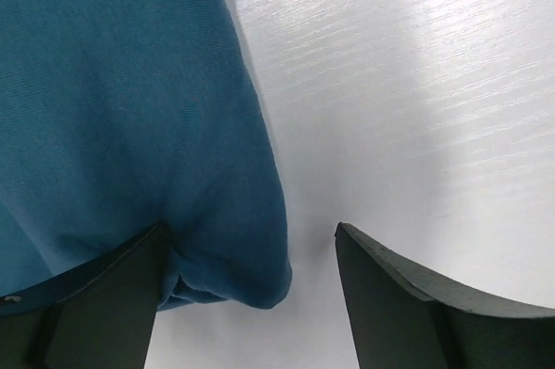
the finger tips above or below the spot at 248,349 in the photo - Above
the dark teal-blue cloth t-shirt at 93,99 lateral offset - Left: 5.2 cm
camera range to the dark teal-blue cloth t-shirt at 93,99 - 12.6 cm
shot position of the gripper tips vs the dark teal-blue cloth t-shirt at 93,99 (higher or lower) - Lower
